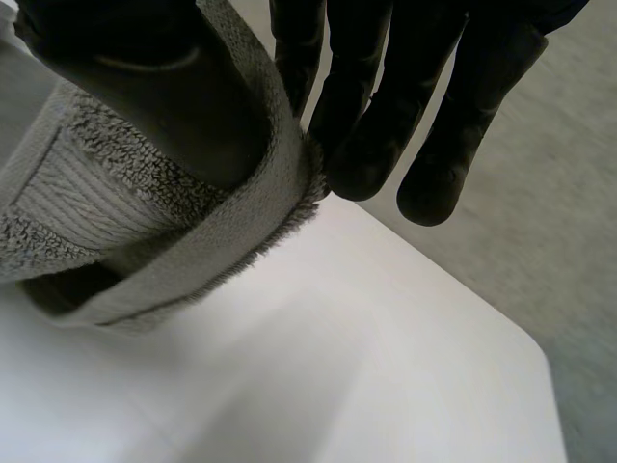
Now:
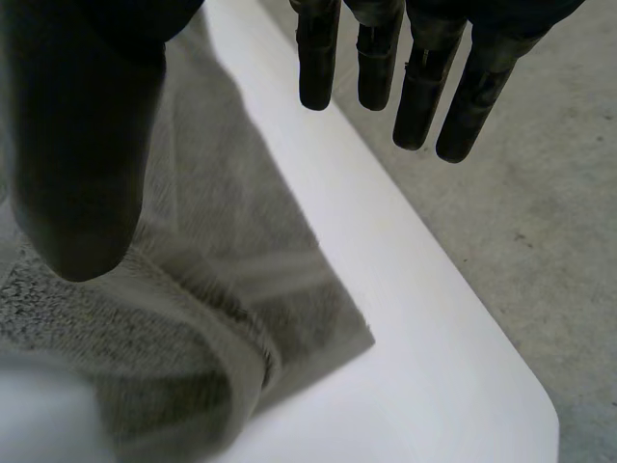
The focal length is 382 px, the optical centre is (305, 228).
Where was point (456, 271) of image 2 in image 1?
[423, 257]
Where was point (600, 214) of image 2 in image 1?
[523, 175]
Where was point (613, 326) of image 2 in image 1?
[562, 263]
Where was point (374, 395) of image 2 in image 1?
[390, 407]
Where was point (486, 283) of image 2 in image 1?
[451, 259]
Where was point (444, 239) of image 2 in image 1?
[404, 232]
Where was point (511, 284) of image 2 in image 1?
[472, 253]
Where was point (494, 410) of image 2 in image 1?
[490, 373]
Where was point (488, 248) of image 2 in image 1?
[443, 229]
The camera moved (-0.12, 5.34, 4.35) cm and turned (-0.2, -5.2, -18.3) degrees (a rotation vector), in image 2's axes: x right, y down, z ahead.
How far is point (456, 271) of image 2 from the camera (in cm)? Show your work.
Same point in image 1: (423, 257)
Lens distortion: small
Without the rotation = (423, 257) rotated by (0.2, 5.2, 18.3) degrees = (446, 299)
Shift in y = 299 − 271 = 28 px
Pixels from centre = 299 − 228 = 71 px
Depth = (focal length × move down − pixels from centre × move ahead) ÷ shift = (382 × 5.34 − 71 × 4.35) ÷ 28 = (2039.88 − 308.85) ÷ 28 = 1731.03 ÷ 28 = 61.8 cm
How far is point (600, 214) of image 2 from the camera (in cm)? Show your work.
Same point in image 1: (523, 175)
Lens distortion: small
Without the rotation = (523, 175) rotated by (0.2, 5.2, 18.3) degrees = (578, 252)
Shift in y = 252 − 214 = 38 px
Pixels from centre = 252 − 228 = 24 px
Depth = (focal length × move down − pixels from centre × move ahead) ÷ shift = (382 × 5.34 − 24 × 4.35) ÷ 38 = (2039.88 − 104.4) ÷ 38 = 1935.48 ÷ 38 = 50.9 cm
